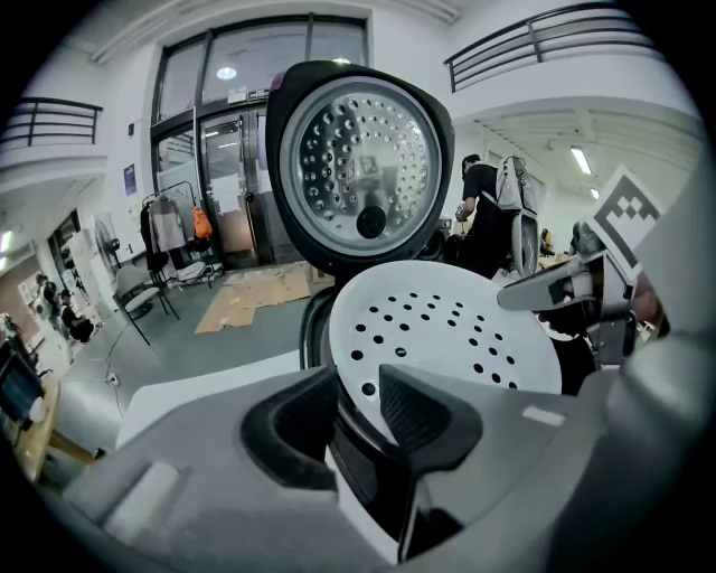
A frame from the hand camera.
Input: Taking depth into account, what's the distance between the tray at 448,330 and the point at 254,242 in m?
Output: 2.90 metres
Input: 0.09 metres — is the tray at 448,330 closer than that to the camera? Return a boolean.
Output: false
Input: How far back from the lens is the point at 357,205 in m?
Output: Its depth is about 0.21 metres.
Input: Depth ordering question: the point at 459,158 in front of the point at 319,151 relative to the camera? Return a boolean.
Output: false
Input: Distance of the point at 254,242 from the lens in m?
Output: Approximately 2.40 metres.
